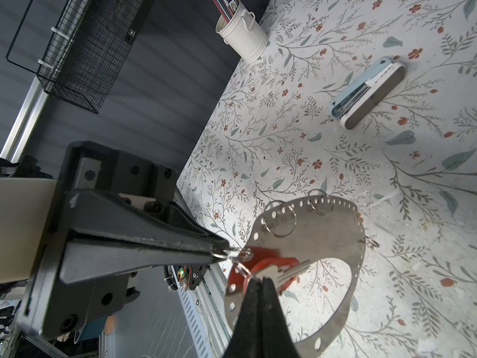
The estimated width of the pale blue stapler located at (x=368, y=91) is five centimetres.
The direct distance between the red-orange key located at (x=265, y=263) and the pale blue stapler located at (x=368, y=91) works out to twenty-eight centimetres.
